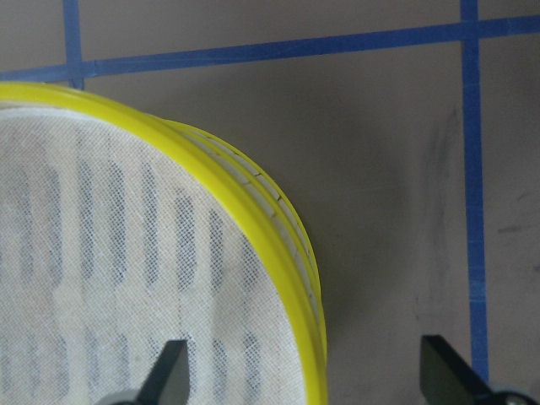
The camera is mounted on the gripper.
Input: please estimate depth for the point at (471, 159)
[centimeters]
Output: 23.1
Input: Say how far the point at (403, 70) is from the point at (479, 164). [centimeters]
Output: 7.2
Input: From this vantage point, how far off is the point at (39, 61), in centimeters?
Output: 24.8
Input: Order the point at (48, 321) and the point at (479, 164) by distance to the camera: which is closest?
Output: point at (48, 321)
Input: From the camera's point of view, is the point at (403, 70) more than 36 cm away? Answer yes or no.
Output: No.
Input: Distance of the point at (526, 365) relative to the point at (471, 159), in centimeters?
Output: 13.2
